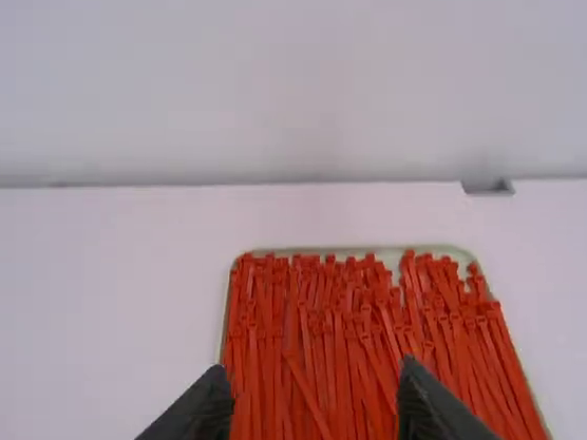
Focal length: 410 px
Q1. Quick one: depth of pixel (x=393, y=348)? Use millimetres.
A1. 349 millimetres from the camera.

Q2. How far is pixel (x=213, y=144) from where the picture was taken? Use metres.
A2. 0.532 metres.

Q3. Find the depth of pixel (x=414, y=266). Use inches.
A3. Somewhere near 16.6 inches.

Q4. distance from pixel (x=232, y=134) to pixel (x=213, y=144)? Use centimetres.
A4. Around 2.9 centimetres.

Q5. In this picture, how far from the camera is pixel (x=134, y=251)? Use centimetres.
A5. Looks like 45.8 centimetres.

